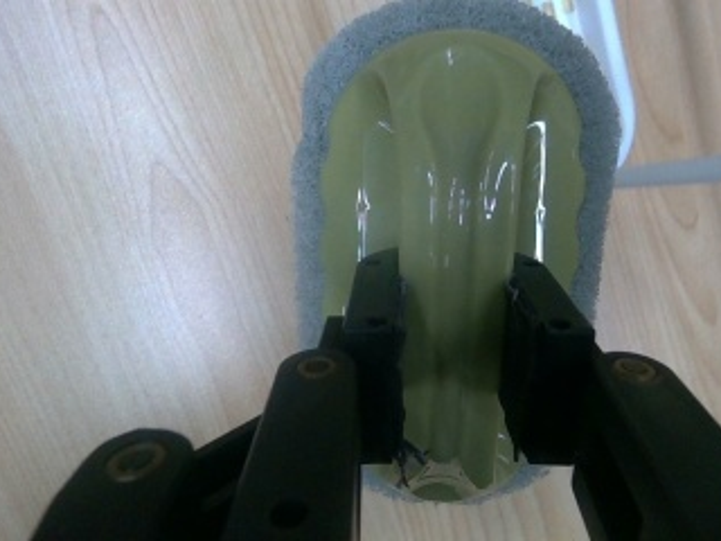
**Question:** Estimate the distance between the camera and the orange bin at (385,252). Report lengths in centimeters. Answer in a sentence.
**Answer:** No orange bin in view, so I can't say.

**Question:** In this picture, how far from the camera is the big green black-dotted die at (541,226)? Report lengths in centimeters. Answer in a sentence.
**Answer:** No big green black-dotted die in view, so I can't say.

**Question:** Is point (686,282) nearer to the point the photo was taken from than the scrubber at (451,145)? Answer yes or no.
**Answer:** No

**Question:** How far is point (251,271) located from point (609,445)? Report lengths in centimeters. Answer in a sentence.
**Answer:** The distance from point (251,271) to point (609,445) is 16.6 cm.

